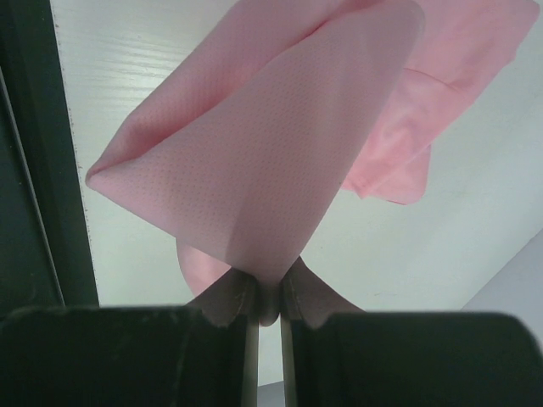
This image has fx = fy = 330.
Question: Locate the light pink t-shirt with one point. Don't guess: give missing if it isn't shown.
Answer: (254, 170)

